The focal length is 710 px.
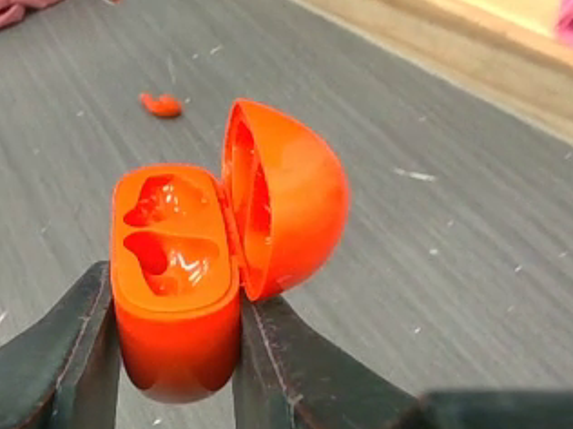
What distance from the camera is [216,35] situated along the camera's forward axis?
54.1cm

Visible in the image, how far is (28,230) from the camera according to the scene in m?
0.388

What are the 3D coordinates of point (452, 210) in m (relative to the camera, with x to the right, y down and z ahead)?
(0.091, -0.002, 0.415)

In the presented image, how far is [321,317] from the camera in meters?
0.356

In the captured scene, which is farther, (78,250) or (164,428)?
(78,250)

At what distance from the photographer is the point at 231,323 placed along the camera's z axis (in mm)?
112

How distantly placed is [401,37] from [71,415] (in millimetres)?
471

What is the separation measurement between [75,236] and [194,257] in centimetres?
28.7

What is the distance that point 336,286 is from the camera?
371 mm

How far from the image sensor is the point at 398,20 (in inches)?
20.14

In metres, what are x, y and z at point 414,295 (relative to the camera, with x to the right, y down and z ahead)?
(0.063, 0.041, 0.370)

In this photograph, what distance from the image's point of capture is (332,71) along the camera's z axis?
0.510 m

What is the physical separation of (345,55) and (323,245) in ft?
1.422

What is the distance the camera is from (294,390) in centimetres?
8.3

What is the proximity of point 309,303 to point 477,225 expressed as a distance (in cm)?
11.0

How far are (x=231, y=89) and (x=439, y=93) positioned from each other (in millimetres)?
140

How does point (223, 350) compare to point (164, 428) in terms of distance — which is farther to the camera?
point (164, 428)

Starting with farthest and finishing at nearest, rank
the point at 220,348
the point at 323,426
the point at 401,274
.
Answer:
the point at 401,274, the point at 220,348, the point at 323,426

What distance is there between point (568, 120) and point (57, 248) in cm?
31.1

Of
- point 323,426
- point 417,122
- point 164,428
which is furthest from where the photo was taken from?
point 417,122

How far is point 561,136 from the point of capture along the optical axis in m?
0.461

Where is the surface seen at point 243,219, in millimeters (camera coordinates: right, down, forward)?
(-7, 1, 121)
